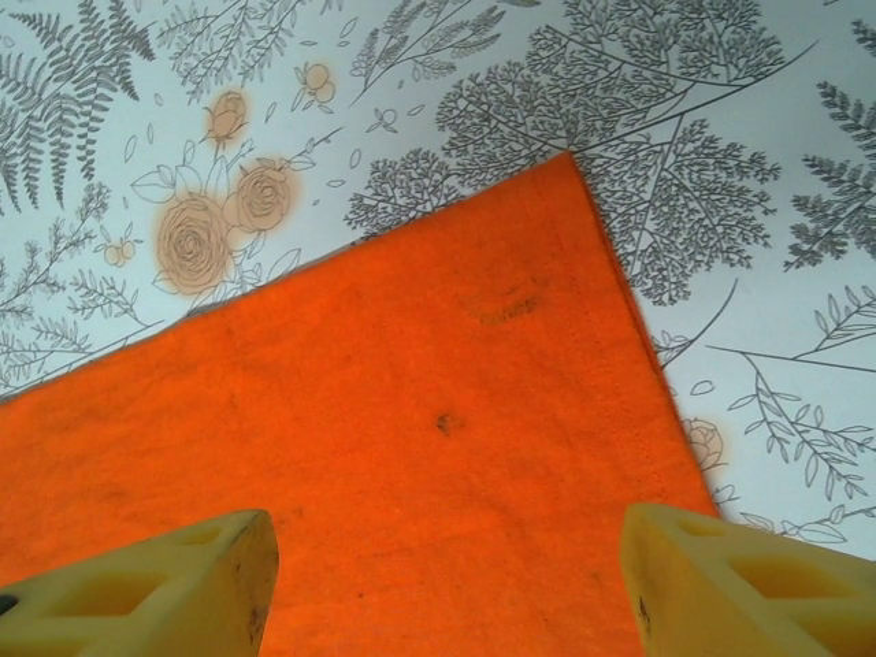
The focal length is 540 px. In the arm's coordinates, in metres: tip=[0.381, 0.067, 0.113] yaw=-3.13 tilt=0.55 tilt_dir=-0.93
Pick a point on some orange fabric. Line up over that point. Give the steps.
Orange fabric: pixel (442, 404)
Where the gripper would land: (542, 429)
Error right in the image ≈ -0.037 m
Error up in the image ≈ 0.008 m
Image right, in the arm's axes = (cos(yaw), sin(yaw)) = (cos(-3.13), sin(-3.13)) = (-1.000, -0.012)
Image up, in the arm's axes = (-sin(yaw), cos(yaw)) = (0.012, -1.000)
Move = error right × image right + error up × image up = -0.037 × (-1.000, -0.012) + 0.008 × (0.012, -1.000) = (0.037, -0.008) m
Target = tip + move = (0.381, 0.067) + (0.037, -0.008) = (0.418, 0.059) m
Length of the move = √(0.037² + (-0.008)²) = 0.038 m
Lined up before the move (within 0.02 m)? 0.038 ≥ 0.02, so no
